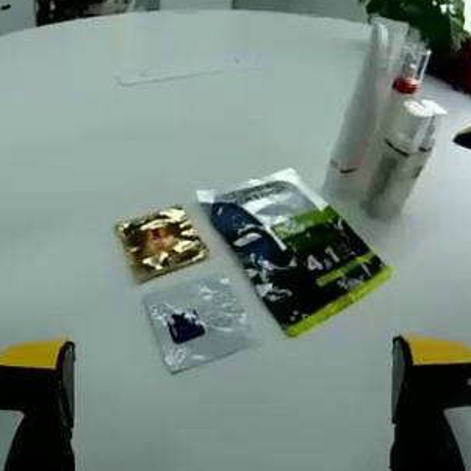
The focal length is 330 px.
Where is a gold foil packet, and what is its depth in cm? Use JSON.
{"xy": [163, 244], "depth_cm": 26.7}
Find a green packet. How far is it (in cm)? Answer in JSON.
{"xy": [309, 265], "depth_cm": 26.4}
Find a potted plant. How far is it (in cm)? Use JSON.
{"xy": [420, 3], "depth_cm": 73.3}
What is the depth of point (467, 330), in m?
0.222
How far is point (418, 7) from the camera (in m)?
0.737
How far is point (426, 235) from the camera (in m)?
0.312
